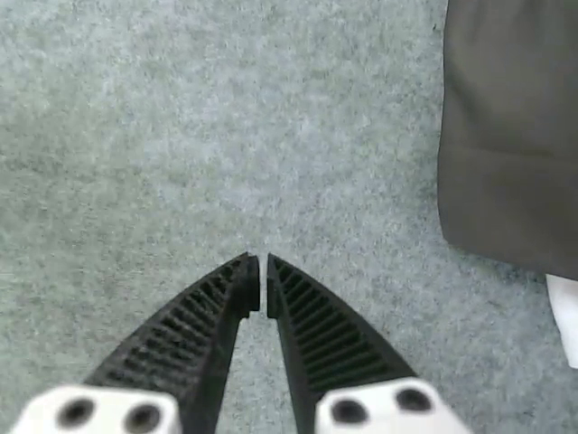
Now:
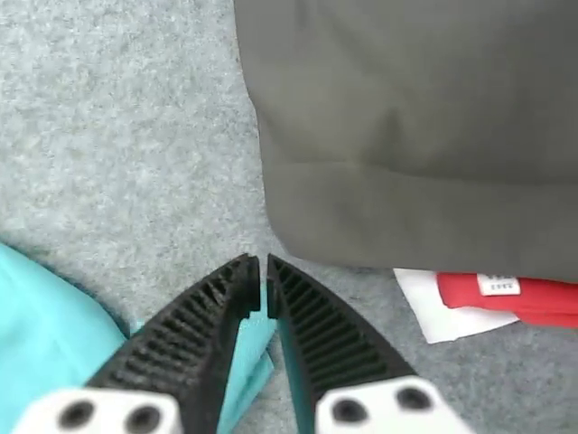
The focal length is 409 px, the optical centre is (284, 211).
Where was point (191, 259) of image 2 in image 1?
[333, 224]
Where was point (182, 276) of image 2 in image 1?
[320, 240]
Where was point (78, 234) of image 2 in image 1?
[221, 173]
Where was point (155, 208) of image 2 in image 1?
[309, 164]
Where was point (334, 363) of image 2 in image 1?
on the gripper
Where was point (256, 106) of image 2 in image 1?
[448, 82]
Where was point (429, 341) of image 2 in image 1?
[571, 364]
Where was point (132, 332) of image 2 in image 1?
hidden
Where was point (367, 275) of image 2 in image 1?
[513, 283]
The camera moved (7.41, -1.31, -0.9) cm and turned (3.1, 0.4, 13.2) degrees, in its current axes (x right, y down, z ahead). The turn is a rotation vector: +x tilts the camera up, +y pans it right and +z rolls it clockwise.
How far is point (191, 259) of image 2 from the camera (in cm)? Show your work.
Same point in image 1: (333, 224)
Lens distortion: small
Corrected for the turn = (333, 224) rotated by (-3.1, -0.4, -13.2) degrees = (334, 235)
Disparity in x = 334 - 191 = 143 px
Pixels from centre = 334 - 284 = 50 px
Depth = (focal length * move right - pixels from centre * move ahead) / disparity = (409 * 7.41 - 50 * (-0.9)) / 143 = (3030.69 - (-45)) / 143 = 3075.69 / 143 = 21.5 cm
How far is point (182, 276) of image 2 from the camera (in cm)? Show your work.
Same point in image 1: (320, 240)
Lens distortion: small
Corrected for the turn = (320, 240) rotated by (-3.1, -0.4, -13.2) degrees = (326, 253)
Disparity in x = 326 - 182 = 144 px
Pixels from centre = 326 - 284 = 42 px
Depth = (focal length * move right - pixels from centre * move ahead) / disparity = (409 * 7.41 - 42 * (-0.9)) / 144 = (3030.69 - (-37.8)) / 144 = 3068.49 / 144 = 21.3 cm
